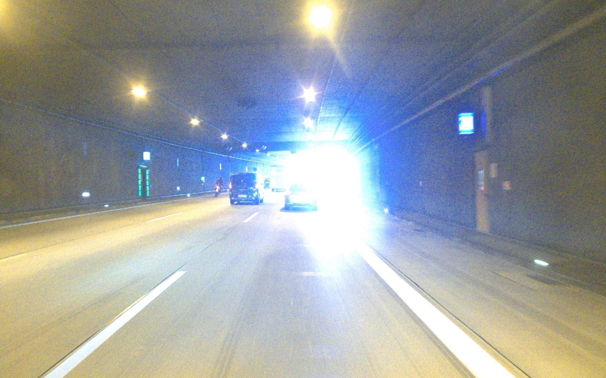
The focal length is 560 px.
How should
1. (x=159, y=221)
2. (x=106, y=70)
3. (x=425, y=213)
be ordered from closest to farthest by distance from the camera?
(x=106, y=70) → (x=159, y=221) → (x=425, y=213)

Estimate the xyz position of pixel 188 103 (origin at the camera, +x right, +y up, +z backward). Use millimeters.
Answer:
(-5249, 3764, -25575)

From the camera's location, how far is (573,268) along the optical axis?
30.7 feet

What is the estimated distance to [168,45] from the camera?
1495 cm

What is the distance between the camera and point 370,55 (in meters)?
17.2

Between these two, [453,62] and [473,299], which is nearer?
[473,299]

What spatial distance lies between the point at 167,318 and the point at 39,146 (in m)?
20.1

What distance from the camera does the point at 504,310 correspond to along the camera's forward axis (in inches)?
267

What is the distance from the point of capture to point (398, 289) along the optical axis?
26.3 feet

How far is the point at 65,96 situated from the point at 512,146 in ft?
57.3

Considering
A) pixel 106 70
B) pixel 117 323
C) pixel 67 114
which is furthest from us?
pixel 67 114

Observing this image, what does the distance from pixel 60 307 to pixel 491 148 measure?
38.9 ft

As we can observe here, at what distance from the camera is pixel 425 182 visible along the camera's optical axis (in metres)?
23.3

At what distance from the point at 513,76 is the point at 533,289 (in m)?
6.92

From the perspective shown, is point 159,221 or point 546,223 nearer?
point 546,223

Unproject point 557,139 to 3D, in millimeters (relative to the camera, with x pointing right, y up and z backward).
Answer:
(5160, 964, -11371)

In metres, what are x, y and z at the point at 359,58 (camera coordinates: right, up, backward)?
(1.75, 3.88, -17.47)

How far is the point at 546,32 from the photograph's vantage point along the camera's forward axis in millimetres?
11730

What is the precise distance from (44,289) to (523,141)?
1045 cm

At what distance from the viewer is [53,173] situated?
24824mm

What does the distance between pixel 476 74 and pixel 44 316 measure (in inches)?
531

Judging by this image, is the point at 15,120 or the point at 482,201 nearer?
the point at 482,201

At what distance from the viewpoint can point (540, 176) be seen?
12.2 metres
